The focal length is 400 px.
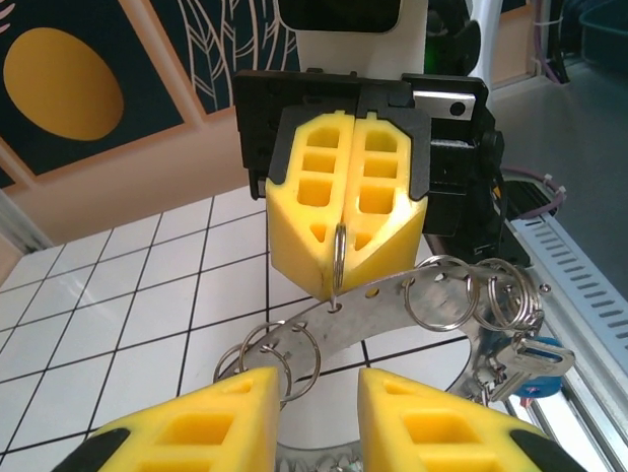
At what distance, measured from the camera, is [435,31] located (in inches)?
10.03

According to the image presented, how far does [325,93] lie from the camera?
0.156 m

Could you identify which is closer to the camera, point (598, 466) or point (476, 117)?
point (476, 117)

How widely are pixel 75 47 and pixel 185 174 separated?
257mm

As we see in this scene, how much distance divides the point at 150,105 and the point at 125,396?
47.5 cm

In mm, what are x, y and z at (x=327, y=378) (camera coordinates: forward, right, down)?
(376, 12, 134)

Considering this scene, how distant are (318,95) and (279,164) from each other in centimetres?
4.3

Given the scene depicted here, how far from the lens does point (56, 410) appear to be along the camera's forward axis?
44.4 cm

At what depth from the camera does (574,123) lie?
55.0 cm

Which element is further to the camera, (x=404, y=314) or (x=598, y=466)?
(x=598, y=466)

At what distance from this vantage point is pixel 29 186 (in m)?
0.753

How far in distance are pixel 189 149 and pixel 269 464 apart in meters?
0.714

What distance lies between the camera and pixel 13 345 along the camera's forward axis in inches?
21.81

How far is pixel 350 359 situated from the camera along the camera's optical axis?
382 mm

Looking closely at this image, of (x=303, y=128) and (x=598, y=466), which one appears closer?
(x=303, y=128)

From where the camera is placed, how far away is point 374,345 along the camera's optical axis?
0.386 m

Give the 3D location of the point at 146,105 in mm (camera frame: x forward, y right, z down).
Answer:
(680, -284, -222)
